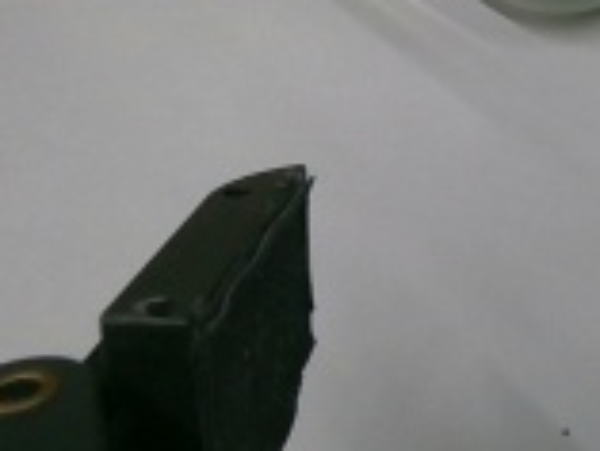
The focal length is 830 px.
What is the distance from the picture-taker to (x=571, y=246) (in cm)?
15.6

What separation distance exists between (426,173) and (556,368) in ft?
0.168

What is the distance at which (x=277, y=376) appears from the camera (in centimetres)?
8.8

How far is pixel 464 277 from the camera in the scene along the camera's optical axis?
0.509 feet

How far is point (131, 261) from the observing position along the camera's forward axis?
0.553 feet

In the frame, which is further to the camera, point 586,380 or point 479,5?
point 479,5

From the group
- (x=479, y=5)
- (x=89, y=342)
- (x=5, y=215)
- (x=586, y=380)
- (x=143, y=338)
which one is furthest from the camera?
(x=479, y=5)

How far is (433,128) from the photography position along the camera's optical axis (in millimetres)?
181

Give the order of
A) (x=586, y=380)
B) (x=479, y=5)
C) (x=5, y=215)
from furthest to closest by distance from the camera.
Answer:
(x=479, y=5), (x=5, y=215), (x=586, y=380)

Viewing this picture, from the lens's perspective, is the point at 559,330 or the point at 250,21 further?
the point at 250,21

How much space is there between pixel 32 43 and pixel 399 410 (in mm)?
133

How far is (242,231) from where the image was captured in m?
0.085

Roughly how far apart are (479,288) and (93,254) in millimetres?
74

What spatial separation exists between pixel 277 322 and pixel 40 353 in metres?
0.084

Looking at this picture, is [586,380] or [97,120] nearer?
[586,380]

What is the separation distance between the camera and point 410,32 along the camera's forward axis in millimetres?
202

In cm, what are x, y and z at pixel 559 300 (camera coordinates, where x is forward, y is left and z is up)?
(14.9, -4.8, -1.4)

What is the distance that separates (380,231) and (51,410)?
0.336 feet

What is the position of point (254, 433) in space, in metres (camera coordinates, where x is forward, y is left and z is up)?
(0.083, 0.004, -0.020)

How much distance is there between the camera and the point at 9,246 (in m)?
0.175

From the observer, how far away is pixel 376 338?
0.150 meters

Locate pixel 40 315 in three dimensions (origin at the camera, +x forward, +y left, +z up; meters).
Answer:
(0.164, 0.045, -0.016)

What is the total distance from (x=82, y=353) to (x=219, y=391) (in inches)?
3.50
